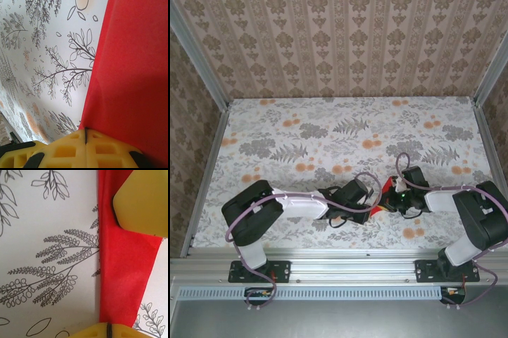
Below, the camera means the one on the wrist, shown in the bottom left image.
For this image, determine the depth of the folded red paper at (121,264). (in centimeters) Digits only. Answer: 9.6
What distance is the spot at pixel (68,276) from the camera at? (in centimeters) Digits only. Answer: 9.0
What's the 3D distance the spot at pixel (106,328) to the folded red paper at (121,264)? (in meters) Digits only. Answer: 0.030
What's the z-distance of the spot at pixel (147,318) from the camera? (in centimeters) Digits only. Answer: 10.3
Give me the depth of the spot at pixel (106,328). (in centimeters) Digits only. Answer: 8.2
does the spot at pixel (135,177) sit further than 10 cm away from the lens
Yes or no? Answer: No.
